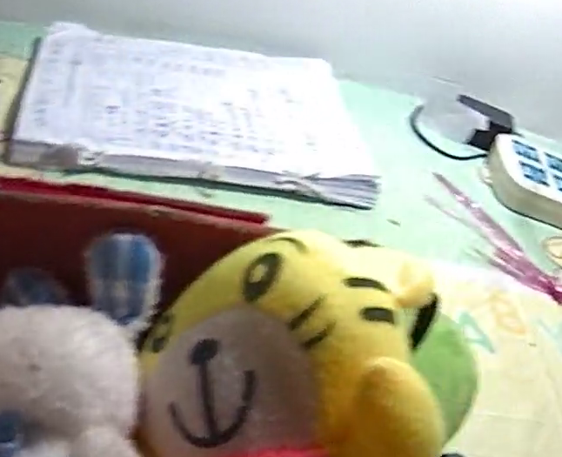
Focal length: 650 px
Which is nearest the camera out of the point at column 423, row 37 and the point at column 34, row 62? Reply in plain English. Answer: The point at column 423, row 37 and the point at column 34, row 62 differ in depth, and the closer of them is the point at column 34, row 62.
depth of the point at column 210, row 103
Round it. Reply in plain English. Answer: The scene depth at the point at column 210, row 103 is 0.55 metres.
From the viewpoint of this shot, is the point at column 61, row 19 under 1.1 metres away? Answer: Yes
